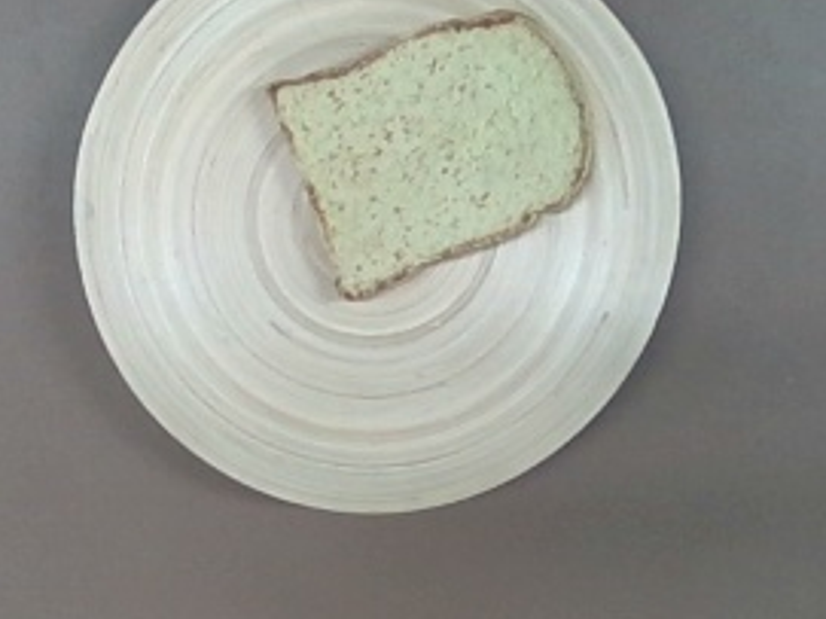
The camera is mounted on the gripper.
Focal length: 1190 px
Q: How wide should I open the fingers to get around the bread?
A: 14.1 centimetres
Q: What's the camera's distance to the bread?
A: 59.0 centimetres
